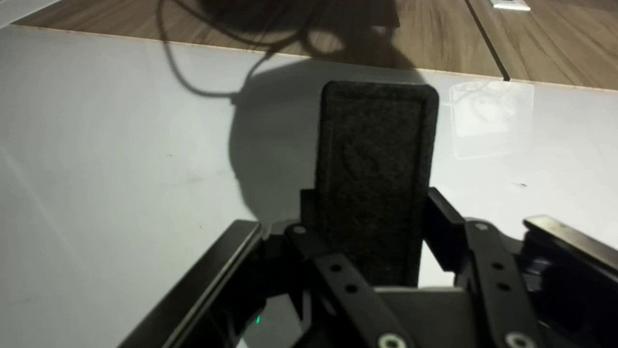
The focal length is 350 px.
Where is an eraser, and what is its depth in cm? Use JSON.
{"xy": [374, 169], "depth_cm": 15.2}
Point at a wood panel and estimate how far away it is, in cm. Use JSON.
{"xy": [437, 41], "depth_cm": 67.4}
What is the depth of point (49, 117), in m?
0.46
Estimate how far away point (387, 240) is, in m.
0.15
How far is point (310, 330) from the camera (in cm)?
8.4
